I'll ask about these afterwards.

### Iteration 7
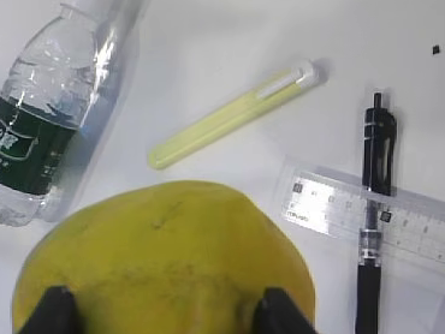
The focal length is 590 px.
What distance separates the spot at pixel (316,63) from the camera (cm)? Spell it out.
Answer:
Thirty-six centimetres.
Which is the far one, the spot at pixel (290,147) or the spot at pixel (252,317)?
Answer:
The spot at pixel (290,147).
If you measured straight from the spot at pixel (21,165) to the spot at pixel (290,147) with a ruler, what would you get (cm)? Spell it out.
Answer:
Nineteen centimetres.

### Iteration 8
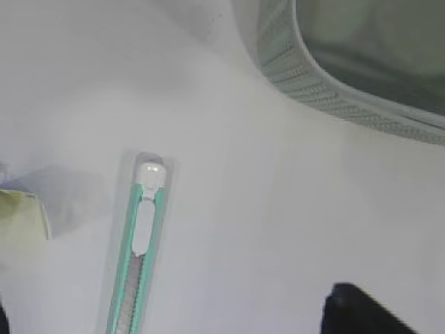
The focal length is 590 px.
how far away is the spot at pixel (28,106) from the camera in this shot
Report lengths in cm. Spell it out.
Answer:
Thirty centimetres.
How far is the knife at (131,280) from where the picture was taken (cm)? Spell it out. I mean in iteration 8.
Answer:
Thirty centimetres.

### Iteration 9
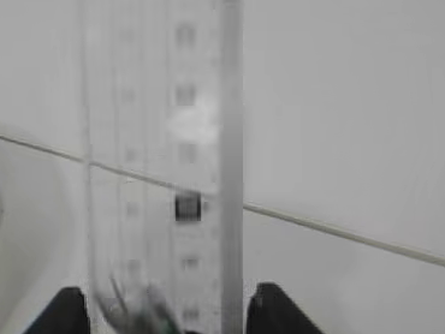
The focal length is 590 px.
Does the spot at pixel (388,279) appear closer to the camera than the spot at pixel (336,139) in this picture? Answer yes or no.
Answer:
Yes.

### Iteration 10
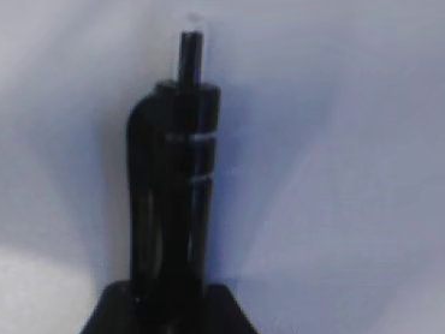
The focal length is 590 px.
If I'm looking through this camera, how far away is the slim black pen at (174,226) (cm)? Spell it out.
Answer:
Eleven centimetres.
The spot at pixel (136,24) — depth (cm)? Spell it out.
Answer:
Eleven centimetres.
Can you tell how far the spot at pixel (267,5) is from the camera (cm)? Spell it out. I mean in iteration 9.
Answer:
Thirty-nine centimetres.
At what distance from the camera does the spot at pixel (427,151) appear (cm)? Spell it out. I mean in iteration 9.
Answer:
Twenty-nine centimetres.
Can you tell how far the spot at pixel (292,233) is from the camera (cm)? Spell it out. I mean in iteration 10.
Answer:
Twelve centimetres.
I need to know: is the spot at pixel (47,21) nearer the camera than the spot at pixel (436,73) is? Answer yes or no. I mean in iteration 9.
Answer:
No.
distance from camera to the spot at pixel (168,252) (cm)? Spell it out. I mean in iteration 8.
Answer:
Thirty-one centimetres.
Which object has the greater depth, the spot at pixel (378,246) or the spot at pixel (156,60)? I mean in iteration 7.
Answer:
The spot at pixel (156,60).
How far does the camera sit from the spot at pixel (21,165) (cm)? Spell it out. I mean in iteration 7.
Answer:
Forty-one centimetres.
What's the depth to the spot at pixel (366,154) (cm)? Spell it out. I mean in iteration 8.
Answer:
Thirty-four centimetres.
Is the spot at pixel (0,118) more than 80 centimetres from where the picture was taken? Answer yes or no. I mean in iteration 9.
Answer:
No.
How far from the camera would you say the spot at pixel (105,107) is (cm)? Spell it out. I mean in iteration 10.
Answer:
Eleven centimetres.
